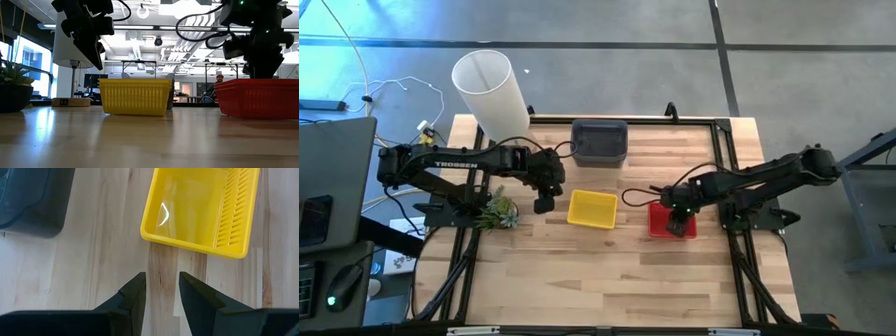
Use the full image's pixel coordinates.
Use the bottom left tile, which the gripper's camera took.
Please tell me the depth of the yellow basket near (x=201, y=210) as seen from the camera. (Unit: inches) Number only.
9.1
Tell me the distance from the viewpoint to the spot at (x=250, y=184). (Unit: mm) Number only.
171
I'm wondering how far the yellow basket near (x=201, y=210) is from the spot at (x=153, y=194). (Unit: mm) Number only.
99
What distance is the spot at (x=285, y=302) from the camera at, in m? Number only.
0.226
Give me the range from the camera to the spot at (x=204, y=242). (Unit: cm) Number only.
22.5
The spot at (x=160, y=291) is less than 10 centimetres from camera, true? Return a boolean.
false
